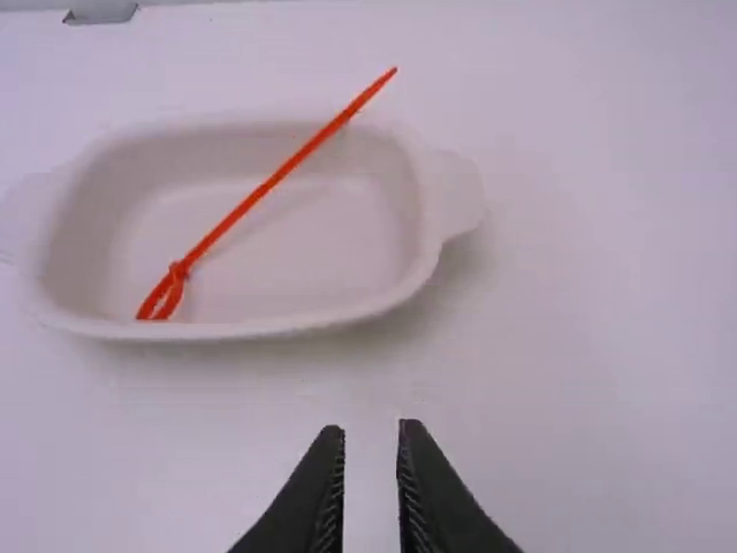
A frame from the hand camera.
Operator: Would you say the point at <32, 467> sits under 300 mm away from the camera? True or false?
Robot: true
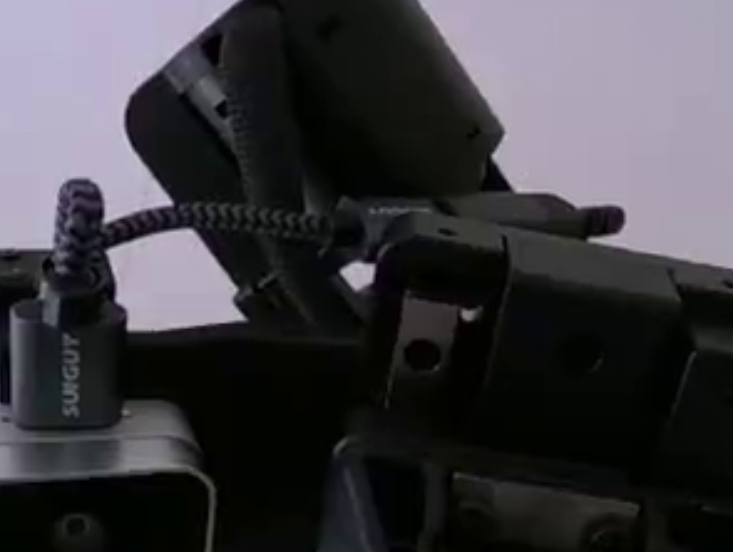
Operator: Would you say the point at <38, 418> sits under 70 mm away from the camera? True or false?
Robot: false
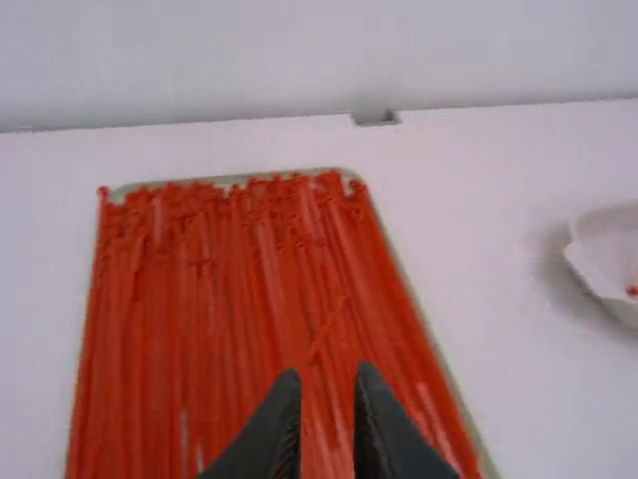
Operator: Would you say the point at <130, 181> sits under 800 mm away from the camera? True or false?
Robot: true
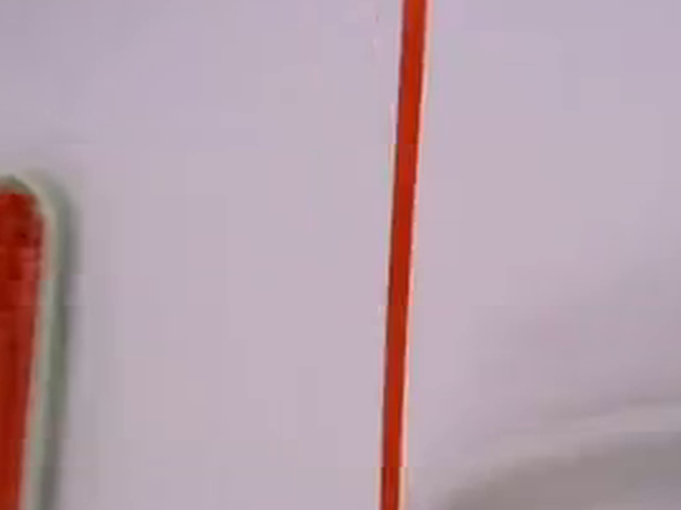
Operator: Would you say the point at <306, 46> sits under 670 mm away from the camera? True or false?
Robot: true
